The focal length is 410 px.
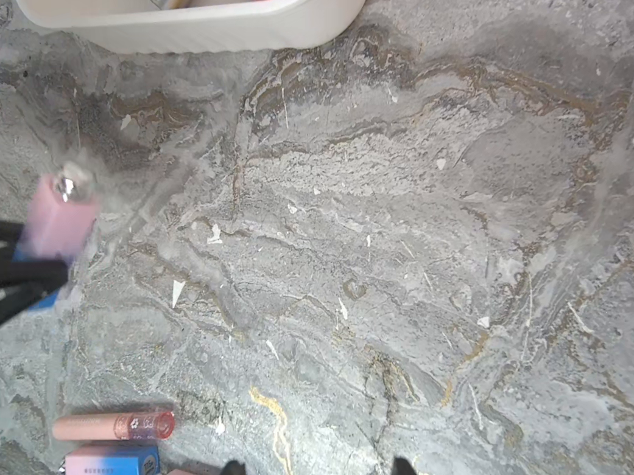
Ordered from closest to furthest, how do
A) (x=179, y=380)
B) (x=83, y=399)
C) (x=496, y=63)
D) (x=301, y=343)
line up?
(x=496, y=63) → (x=301, y=343) → (x=179, y=380) → (x=83, y=399)

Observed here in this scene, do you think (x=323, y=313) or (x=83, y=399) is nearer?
(x=323, y=313)

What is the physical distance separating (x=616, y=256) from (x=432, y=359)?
0.348ft

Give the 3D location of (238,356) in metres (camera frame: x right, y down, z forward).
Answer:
(-0.054, 0.076, 0.277)

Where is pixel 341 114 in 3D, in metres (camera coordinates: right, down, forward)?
(0.016, -0.072, 0.262)

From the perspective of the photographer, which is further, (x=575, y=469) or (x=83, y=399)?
(x=83, y=399)

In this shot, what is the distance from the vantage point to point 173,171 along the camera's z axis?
1.003 ft

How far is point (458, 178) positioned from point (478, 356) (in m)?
0.094

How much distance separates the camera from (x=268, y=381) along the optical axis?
10.55 inches

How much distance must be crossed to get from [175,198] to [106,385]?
14.7 cm

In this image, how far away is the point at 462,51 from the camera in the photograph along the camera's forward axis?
23.8 centimetres

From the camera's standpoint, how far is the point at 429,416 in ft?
0.759

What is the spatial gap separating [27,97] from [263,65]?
0.233 meters

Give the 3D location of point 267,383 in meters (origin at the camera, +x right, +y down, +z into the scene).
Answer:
(-0.033, 0.091, 0.268)

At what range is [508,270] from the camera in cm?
22.2

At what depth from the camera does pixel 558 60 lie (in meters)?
0.220

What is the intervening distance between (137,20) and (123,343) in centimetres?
21.0

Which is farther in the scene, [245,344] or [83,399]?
[83,399]

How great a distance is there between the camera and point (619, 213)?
8.11 inches

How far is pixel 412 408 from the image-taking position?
0.235 metres

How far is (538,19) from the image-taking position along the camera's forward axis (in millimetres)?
225

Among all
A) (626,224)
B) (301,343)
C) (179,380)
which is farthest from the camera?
(179,380)

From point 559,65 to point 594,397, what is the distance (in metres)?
0.163
